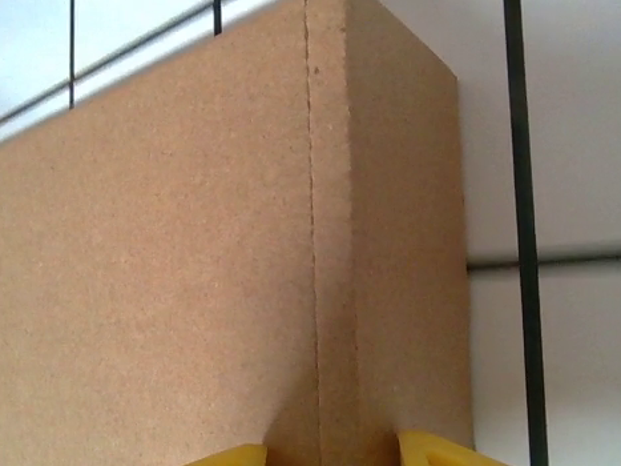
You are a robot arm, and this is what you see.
[request] Which is farther from the spot the photo was taken from, the spot at pixel <156, 59> or the spot at pixel <464, 137>?
[reply] That's the spot at pixel <156, 59>.
[request] Which is farther from the spot the photo was taken from, the spot at pixel <249, 409> or the spot at pixel <440, 84>?
[reply] That's the spot at pixel <440, 84>.
[request] Which is farther from the spot the photo was taken from, the spot at pixel <468, 109> or the spot at pixel <270, 93>?
[reply] That's the spot at pixel <468, 109>.
[request] Camera distance of the spot at pixel <29, 204>, in cm?
[reply] Somewhere near 14.8 cm.
[request] Roughly how far is the spot at pixel <29, 204> from the spot at pixel <468, 109> in the actual scene, in cm?
[reply] Around 12.0 cm, point to point.
[request] How far apart, point to point, are the spot at pixel <464, 137> and the spot at pixel <440, 84>, in cm?
[reply] The distance is about 1.5 cm.
[request] Say how far the spot at pixel <156, 59> is from the spot at pixel <249, 409>. Use cm.
[reply] About 16.1 cm.
